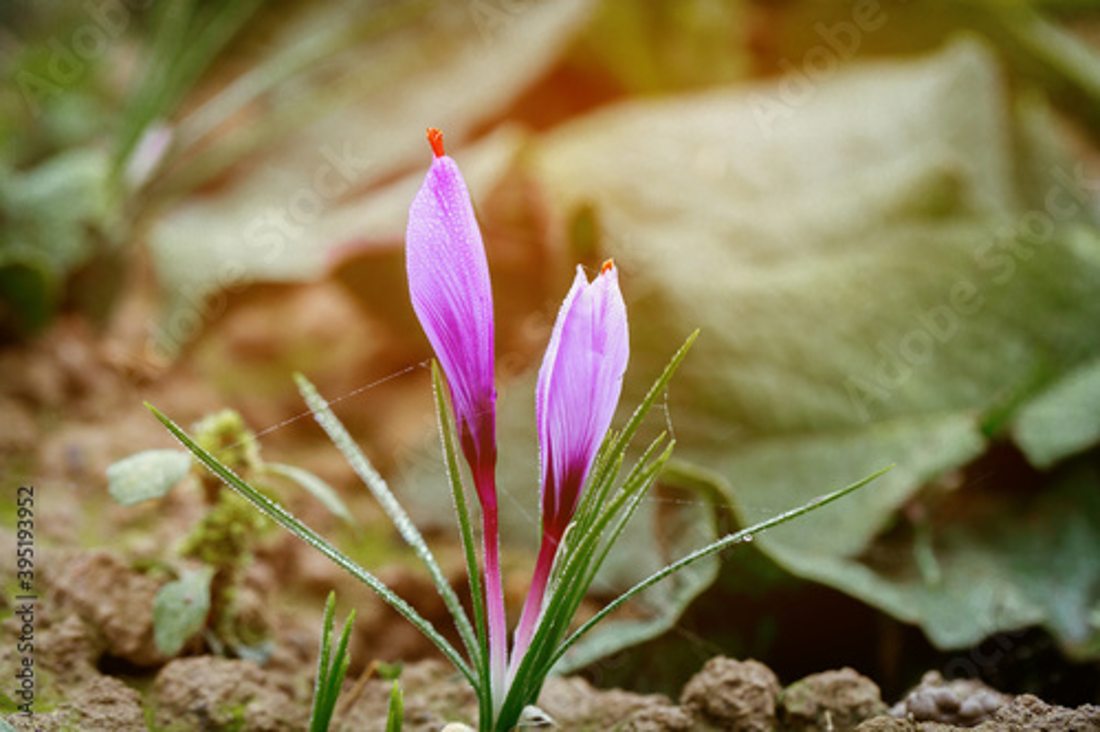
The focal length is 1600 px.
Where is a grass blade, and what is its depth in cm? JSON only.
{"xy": [463, 528], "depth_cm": 23.8}
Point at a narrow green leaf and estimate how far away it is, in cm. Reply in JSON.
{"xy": [709, 550], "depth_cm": 23.4}
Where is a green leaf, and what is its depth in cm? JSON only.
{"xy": [322, 546], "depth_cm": 23.7}
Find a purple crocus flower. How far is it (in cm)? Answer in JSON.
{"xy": [463, 350], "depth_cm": 23.8}
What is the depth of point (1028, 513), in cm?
33.8
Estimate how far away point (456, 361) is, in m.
0.24
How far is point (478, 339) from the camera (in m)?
0.24
